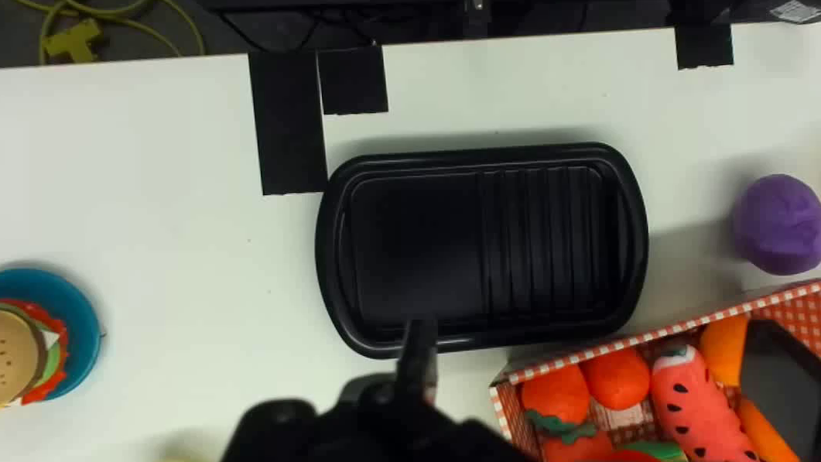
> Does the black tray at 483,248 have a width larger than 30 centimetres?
Nope.
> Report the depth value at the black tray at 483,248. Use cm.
About 46.6 centimetres.
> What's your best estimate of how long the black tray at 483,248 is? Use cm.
26.2 centimetres, roughly.
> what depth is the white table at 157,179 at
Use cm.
About 42.6 centimetres.
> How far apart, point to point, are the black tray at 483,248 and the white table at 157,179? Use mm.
Somewhere around 253 millimetres.
